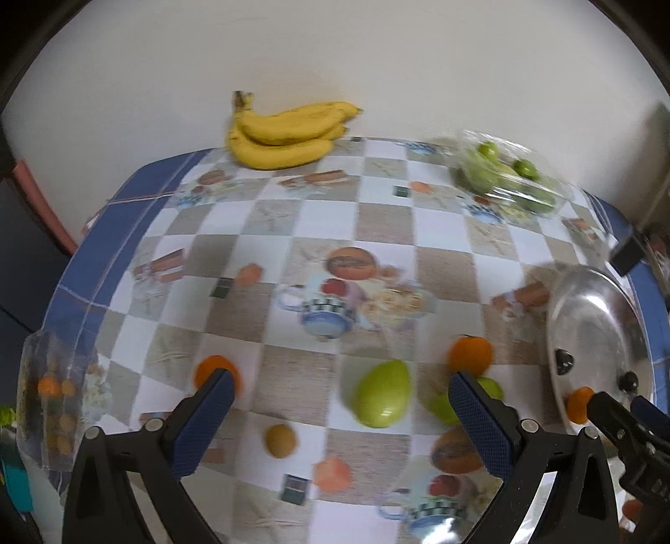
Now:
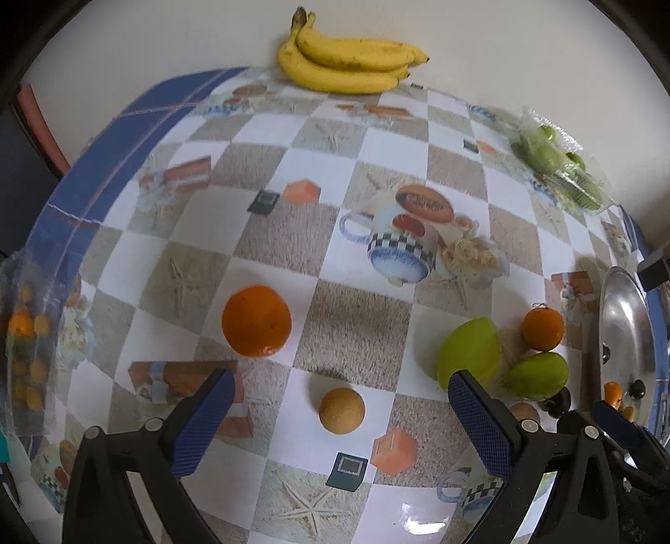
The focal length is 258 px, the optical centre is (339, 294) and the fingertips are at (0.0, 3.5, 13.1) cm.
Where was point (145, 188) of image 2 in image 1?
[137, 278]
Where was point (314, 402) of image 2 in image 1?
[264, 437]
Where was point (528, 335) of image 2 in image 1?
[455, 365]
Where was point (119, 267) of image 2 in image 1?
[125, 344]
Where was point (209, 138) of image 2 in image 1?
[181, 231]
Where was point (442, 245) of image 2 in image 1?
[364, 299]
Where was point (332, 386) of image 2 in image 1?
[276, 424]
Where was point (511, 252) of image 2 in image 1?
[440, 288]
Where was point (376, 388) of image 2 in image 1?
[310, 424]
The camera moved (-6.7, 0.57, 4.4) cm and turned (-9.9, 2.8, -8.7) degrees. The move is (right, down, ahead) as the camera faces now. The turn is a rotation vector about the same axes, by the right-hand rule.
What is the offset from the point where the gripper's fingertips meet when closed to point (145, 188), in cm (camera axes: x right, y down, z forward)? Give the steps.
Same point in image 1: (137, 278)
Lens distortion: too large to triangulate
Depth ≈ 19.4 cm
Right of the camera ≈ -20.3 cm
Down from the camera ≈ -11.1 cm
From the fingertips = (right, down, depth) - fingertips = (-20.3, -11.1, 19.4) - (0.0, 3.5, 13.1) = (-20.3, -14.6, 6.3) cm
If I closed now, would that point be between the fingertips? no
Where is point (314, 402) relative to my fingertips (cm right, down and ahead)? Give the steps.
Same point in image 1: (264, 437)
Lens distortion: too large to triangulate
Depth ≈ 14.4 cm
Right of the camera ≈ -1.5 cm
Down from the camera ≈ 6.4 cm
From the fingertips = (right, down, depth) - fingertips = (-1.5, 6.4, 14.4) - (0.0, 3.5, 13.1) = (-1.5, 2.9, 1.3) cm
If I closed now, would that point be between the fingertips? no
